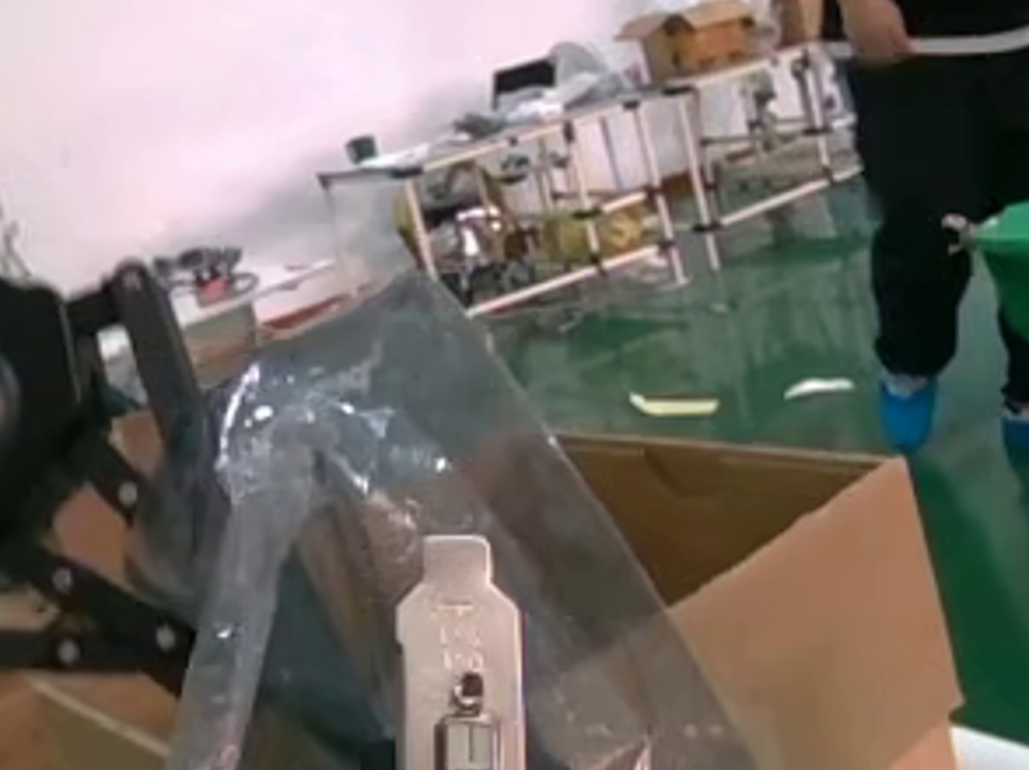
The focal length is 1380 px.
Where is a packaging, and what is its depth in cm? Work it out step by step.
Pixel: (698, 36)
Opposite edges: (646, 51), (755, 22)
Apparent span = sqrt((755 - 646)^2 + (51 - 22)^2) = 113 px
Physical span ≈ 39.8 cm
Depth = focal length * physical span / apparent span = 1380 * 39.8 / 113 = 486.1 cm
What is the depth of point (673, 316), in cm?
453.5
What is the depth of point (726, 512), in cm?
66.3
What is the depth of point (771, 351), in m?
3.885
